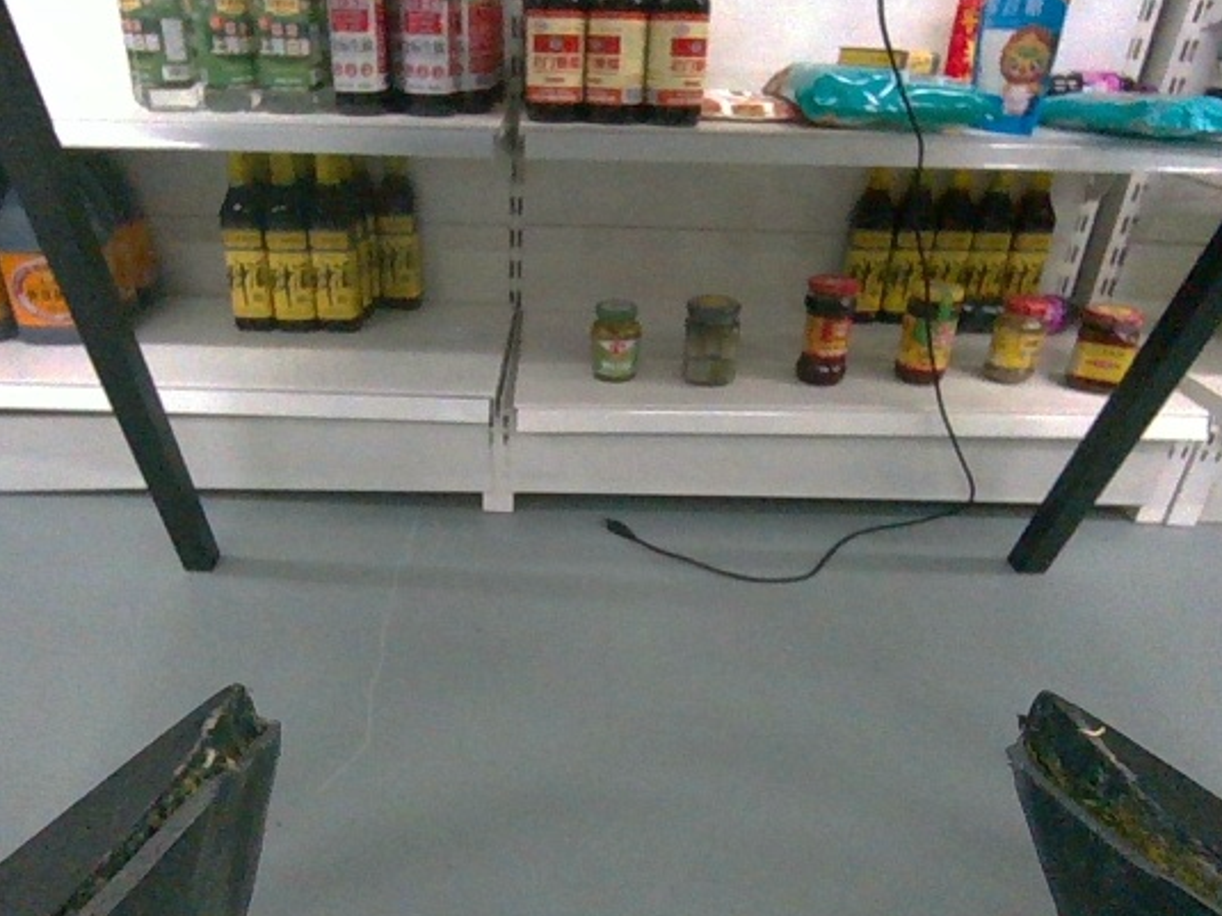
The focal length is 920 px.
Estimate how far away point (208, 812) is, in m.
0.09
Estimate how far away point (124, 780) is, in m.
0.08
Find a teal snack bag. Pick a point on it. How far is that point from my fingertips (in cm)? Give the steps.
Where the fingertips would meet: pixel (641, 722), depth ≈ 10.0 cm
Teal snack bag: pixel (1019, 39), depth ≈ 105.5 cm
Forward = object depth − fingertip depth = 105.5 − 10.0 = 95.5 cm
Right of the fingertips ≈ 52.3 cm
Down from the fingertips ≈ -57.3 cm
Total distance = √(forward² + right² + down²) = √(95.5² + 52.3² + (-57.3)²) = 123.0 cm
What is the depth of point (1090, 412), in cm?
117.8
